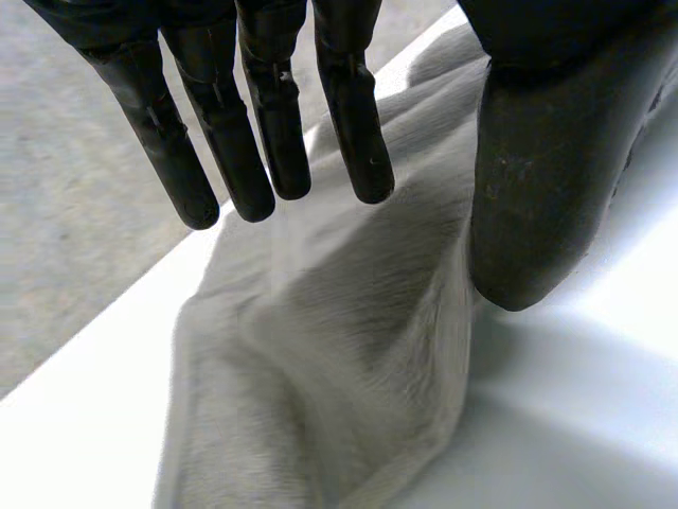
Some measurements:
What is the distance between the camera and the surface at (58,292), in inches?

I'd say 20.3 in.

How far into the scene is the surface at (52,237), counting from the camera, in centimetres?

50.8 cm or so.

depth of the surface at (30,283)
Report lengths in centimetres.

That's 50.0 cm.

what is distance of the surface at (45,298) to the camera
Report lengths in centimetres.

Roughly 50.9 cm.

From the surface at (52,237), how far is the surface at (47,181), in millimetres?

67 mm or so.

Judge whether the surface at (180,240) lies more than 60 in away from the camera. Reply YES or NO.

NO.

